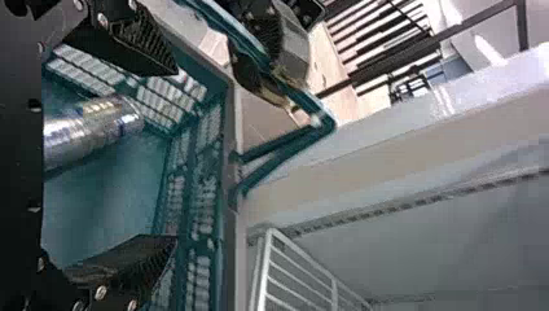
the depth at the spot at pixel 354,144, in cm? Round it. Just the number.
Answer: 25
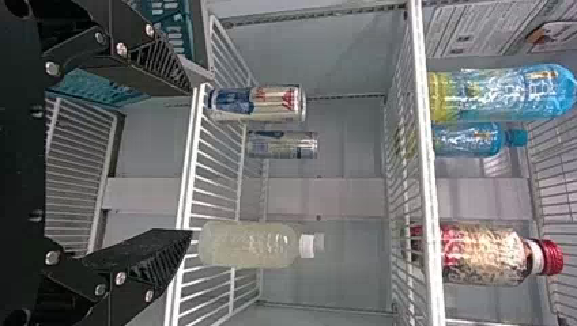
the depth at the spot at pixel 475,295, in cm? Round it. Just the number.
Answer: 59
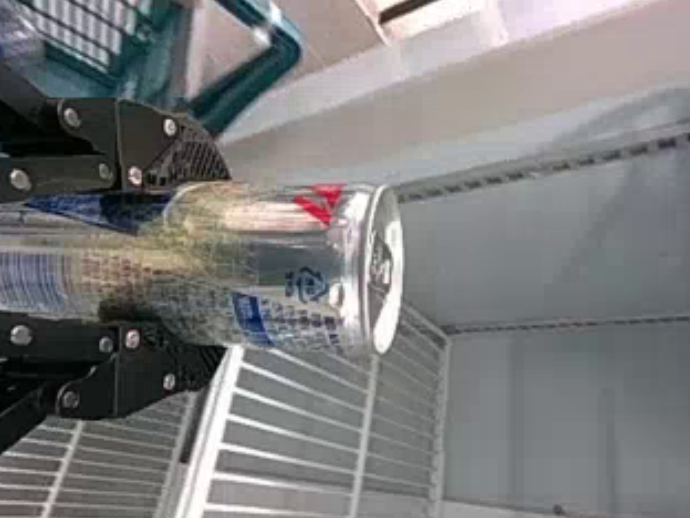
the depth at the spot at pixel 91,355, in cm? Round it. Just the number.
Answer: 13
